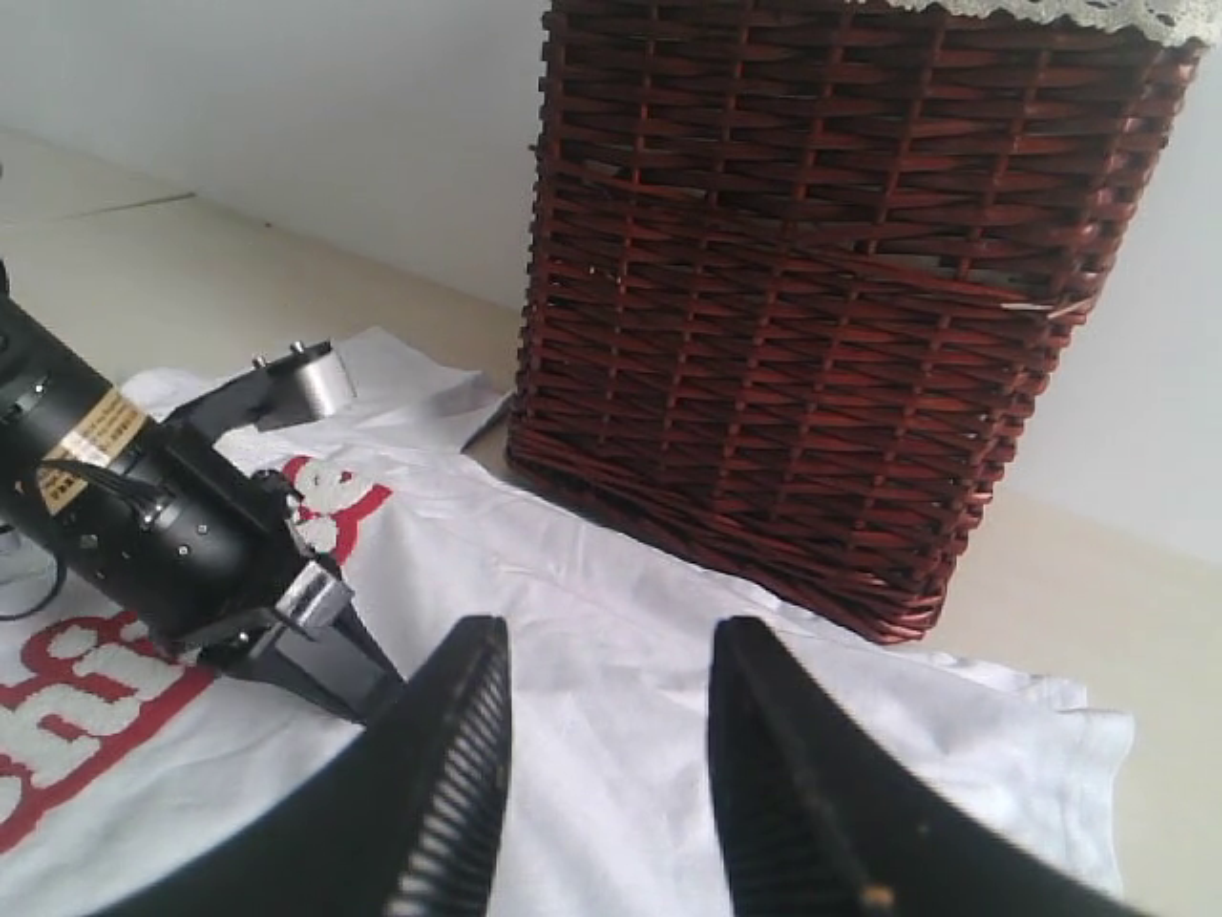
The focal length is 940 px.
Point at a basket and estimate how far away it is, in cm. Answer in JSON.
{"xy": [829, 220], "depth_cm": 42.6}
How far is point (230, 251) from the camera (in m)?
0.854
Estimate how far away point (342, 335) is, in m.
0.737
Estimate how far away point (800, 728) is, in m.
0.088
